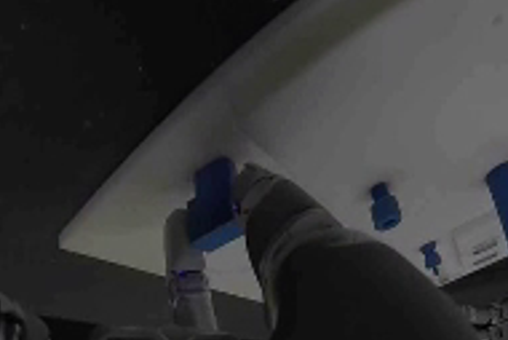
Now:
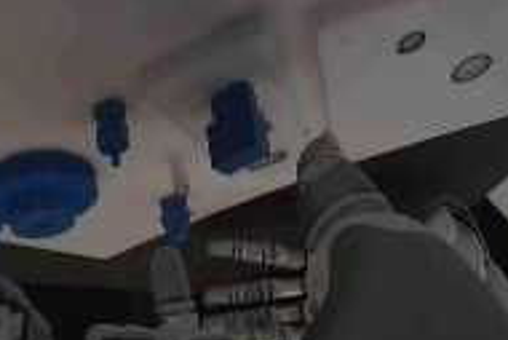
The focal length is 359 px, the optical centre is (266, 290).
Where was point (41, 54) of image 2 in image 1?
[421, 228]
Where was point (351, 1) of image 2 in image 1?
out of view
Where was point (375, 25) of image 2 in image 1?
out of view
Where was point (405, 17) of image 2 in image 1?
out of view
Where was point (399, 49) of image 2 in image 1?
out of view
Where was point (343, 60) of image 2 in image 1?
out of view
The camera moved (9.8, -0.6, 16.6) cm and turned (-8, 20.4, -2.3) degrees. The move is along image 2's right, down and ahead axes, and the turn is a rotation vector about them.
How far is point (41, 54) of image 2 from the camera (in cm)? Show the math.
In image 1: (421, 228)
Lens distortion: too large to triangulate
Estimated depth ~ 9.7 cm
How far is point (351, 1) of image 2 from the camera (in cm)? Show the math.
In image 1: out of view, so can't triangulate
Estimated depth ~ 11.3 cm
